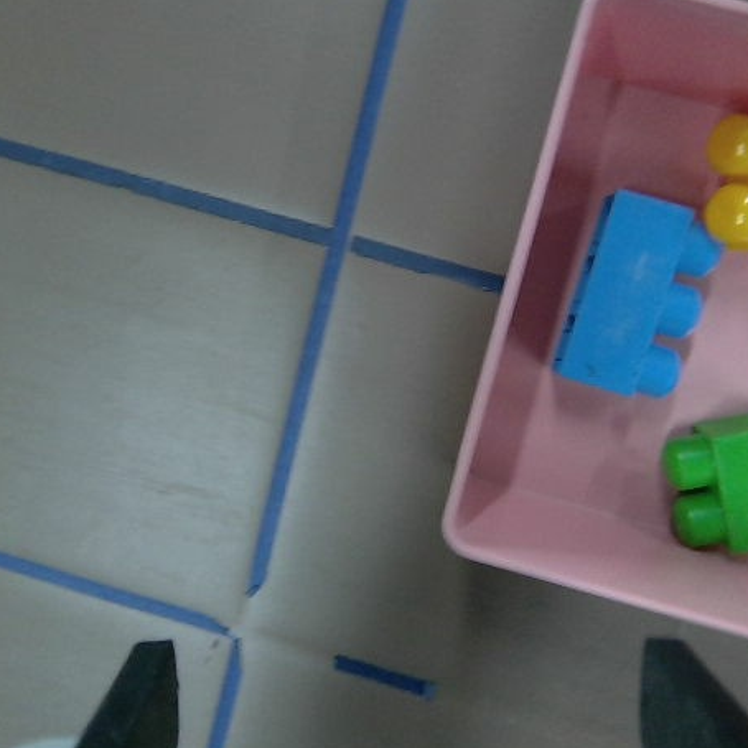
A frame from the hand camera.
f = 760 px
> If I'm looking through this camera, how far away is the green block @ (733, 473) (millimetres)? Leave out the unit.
378
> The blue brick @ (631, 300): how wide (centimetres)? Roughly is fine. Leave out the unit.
6
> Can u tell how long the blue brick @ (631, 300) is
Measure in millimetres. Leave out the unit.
94
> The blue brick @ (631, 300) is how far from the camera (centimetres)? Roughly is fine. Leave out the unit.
37
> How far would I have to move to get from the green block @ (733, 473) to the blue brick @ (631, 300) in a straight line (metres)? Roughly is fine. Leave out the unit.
0.10
